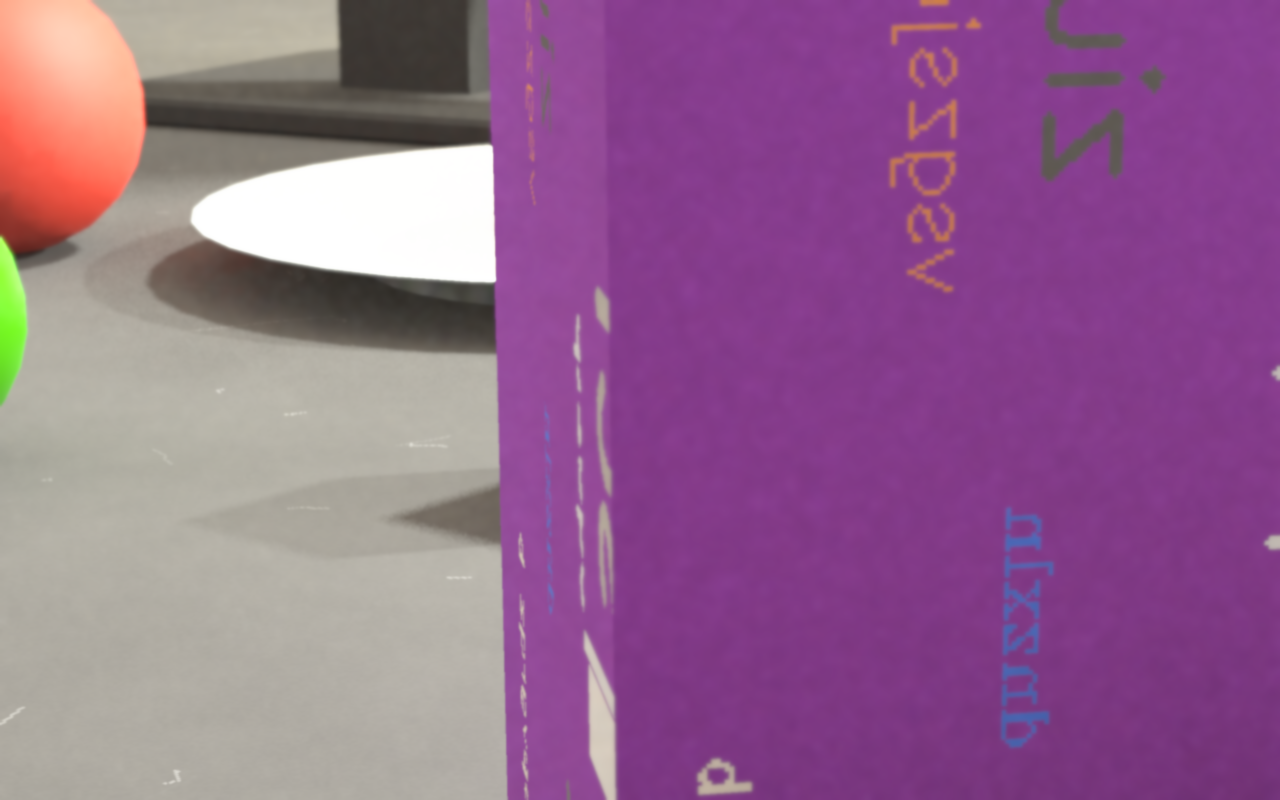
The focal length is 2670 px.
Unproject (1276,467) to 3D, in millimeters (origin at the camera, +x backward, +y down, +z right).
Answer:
(-232, 6, 55)

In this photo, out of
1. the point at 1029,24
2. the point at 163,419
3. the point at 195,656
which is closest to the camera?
the point at 1029,24

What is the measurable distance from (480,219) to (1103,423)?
49.8cm

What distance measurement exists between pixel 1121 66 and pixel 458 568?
0.726ft

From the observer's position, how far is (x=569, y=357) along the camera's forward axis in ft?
0.81

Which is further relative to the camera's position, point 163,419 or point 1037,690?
point 163,419

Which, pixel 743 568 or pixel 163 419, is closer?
pixel 743 568

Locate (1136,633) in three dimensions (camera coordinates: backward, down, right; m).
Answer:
(-0.233, 0.020, 0.043)

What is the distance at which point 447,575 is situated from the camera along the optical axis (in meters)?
0.42

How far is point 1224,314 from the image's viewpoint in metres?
0.23

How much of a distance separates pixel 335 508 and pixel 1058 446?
247mm

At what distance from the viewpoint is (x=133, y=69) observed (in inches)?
27.24

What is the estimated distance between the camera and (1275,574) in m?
0.23

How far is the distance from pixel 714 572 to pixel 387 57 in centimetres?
73.5

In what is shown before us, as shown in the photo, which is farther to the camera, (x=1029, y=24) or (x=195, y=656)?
(x=195, y=656)

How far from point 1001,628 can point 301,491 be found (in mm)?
255

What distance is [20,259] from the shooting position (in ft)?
2.26

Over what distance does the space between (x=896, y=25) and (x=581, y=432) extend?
0.05 meters

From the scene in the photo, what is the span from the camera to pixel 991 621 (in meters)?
0.23

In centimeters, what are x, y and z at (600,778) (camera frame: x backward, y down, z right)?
(-23.8, 3.4, -0.4)

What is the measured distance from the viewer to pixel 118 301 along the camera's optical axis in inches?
24.98

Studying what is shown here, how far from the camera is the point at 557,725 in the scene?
0.27 metres

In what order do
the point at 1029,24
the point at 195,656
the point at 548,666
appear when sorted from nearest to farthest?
the point at 1029,24 < the point at 548,666 < the point at 195,656
